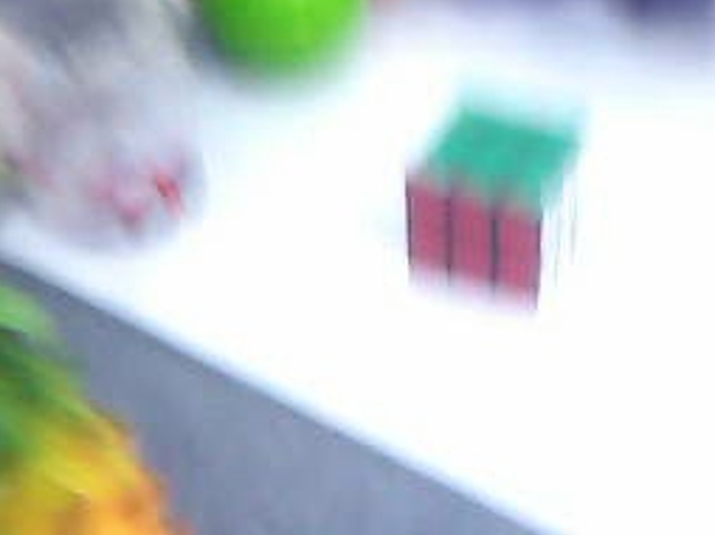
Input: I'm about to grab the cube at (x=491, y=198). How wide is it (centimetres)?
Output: Roughly 5.2 cm
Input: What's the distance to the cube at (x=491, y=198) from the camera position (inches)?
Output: Roughly 18.5 in
